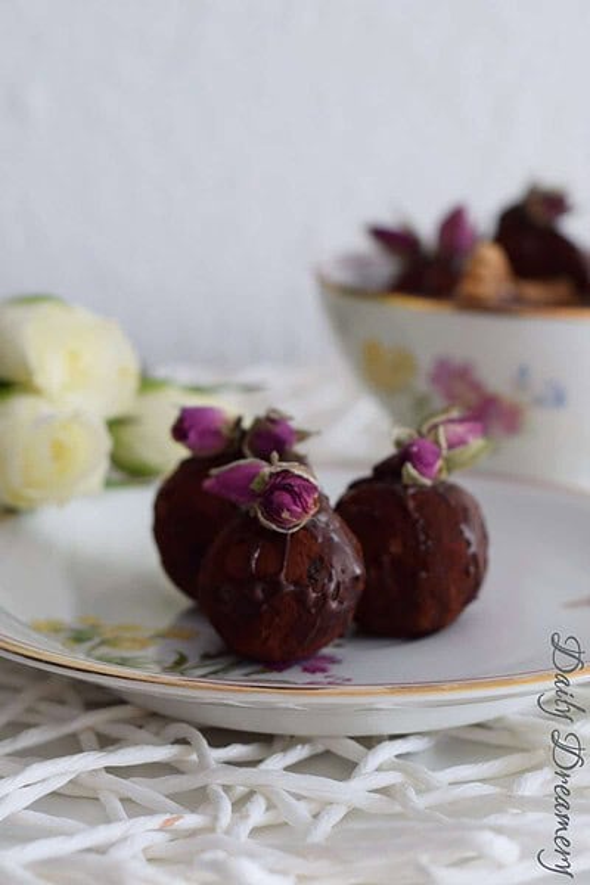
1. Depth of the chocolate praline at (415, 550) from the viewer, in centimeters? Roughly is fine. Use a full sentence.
The camera sees the chocolate praline at (415, 550) at a depth of 40cm.
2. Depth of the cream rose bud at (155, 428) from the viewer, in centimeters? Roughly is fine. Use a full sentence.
The camera sees the cream rose bud at (155, 428) at a depth of 49cm.
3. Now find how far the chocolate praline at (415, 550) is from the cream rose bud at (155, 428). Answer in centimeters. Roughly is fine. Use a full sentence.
A string stretched from the cream rose bud at (155, 428) to the chocolate praline at (415, 550) would measure 11cm.
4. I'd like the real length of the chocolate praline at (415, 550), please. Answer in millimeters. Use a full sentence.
Lengthwise, the chocolate praline at (415, 550) comes in at around 34mm.
